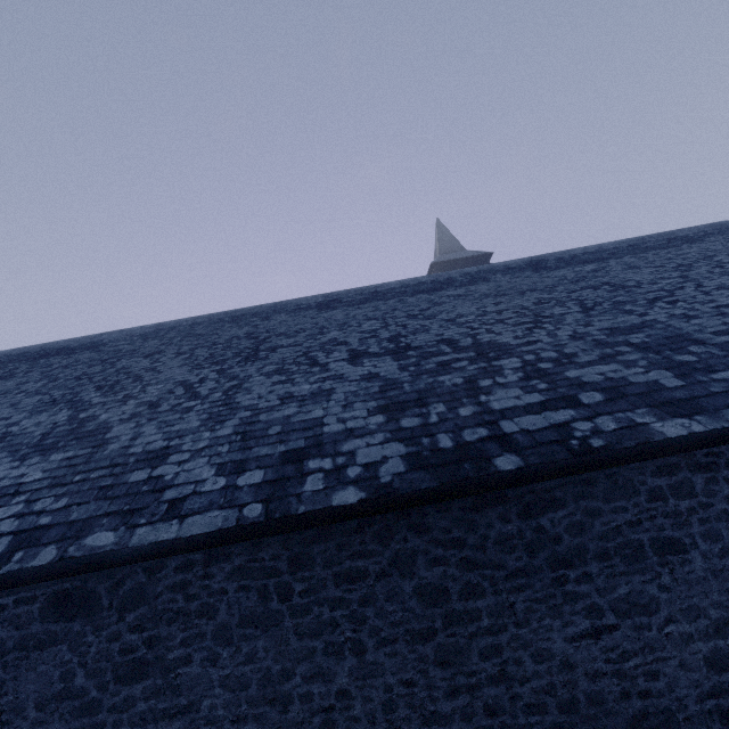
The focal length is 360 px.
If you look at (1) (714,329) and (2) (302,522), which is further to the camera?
(1) (714,329)

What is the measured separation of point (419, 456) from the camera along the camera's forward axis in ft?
16.0

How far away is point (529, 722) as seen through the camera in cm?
387

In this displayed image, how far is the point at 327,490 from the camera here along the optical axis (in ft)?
15.0

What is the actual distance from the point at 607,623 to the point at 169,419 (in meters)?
7.04

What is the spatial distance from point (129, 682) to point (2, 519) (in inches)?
114

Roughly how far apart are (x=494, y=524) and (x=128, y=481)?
16.7 ft

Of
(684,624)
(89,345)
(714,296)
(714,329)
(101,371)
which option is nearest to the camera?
(684,624)

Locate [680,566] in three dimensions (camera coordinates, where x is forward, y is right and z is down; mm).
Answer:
(4230, 3669, 2347)

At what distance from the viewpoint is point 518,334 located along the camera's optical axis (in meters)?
7.75

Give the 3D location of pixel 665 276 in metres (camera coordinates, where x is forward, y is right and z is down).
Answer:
(9.54, 7.88, -2.31)

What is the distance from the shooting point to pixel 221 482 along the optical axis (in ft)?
16.4

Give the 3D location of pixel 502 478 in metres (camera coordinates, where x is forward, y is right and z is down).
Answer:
(4.35, 1.65, 1.37)

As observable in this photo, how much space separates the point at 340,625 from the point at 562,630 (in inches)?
98.2

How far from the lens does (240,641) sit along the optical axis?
4113 millimetres

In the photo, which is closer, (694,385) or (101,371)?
(694,385)

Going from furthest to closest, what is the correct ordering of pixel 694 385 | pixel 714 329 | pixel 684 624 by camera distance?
pixel 714 329, pixel 694 385, pixel 684 624

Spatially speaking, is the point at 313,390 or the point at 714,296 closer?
the point at 313,390

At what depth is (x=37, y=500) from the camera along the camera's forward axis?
5.24 meters

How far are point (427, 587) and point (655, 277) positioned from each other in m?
10.0

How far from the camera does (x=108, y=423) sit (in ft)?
22.4

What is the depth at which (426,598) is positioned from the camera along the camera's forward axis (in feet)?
13.8

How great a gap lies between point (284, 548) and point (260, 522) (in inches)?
17.6
